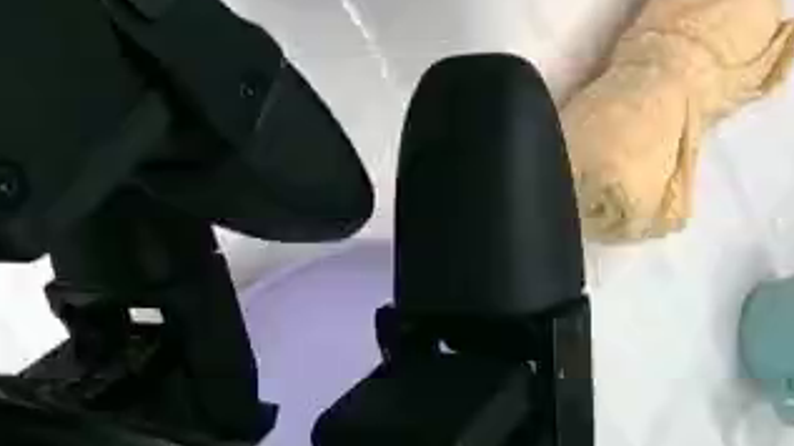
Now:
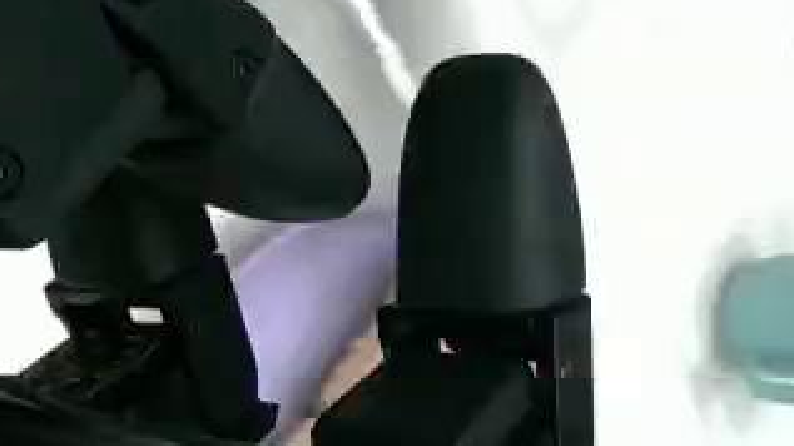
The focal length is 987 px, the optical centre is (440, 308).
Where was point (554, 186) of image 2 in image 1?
on the gripper
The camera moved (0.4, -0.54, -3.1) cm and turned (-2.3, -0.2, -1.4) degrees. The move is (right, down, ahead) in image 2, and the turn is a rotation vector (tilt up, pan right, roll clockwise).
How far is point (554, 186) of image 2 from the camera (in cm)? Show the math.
Match in image 1: it moves with the camera, so can't triangulate
Estimated depth ≈ 11.7 cm
